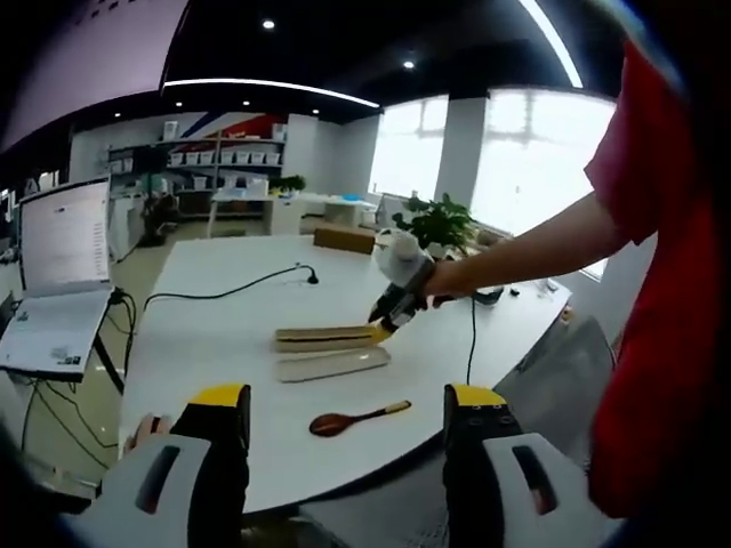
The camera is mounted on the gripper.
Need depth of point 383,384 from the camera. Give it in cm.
43.2 cm

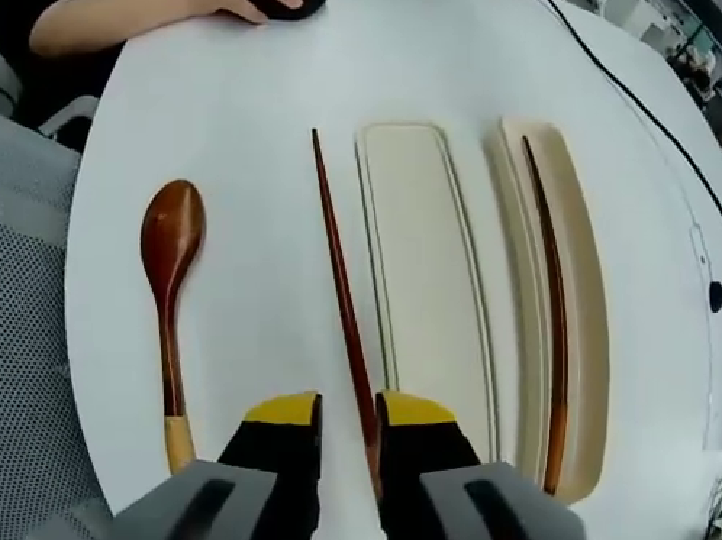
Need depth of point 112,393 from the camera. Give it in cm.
12.2 cm

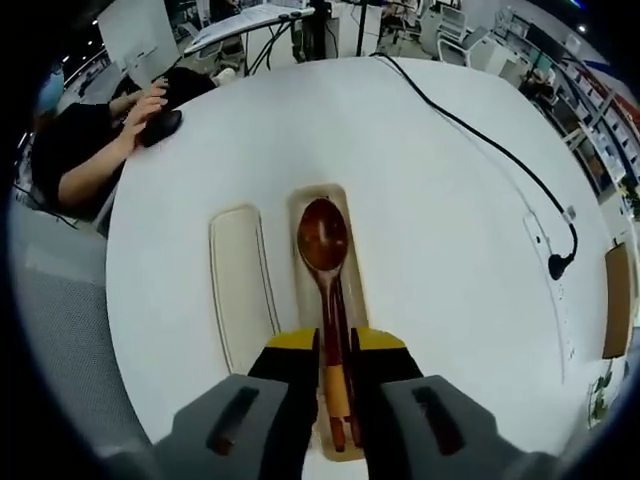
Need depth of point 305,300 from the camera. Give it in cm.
16.2 cm

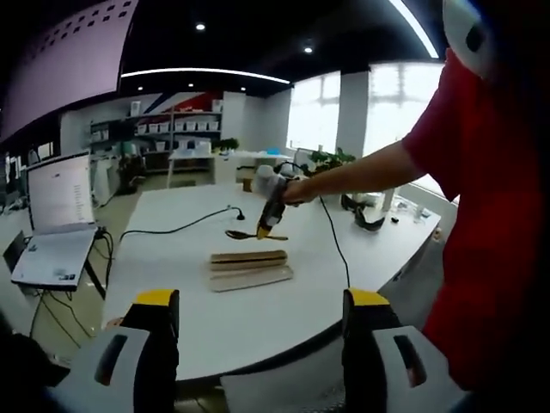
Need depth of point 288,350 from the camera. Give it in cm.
28.6 cm

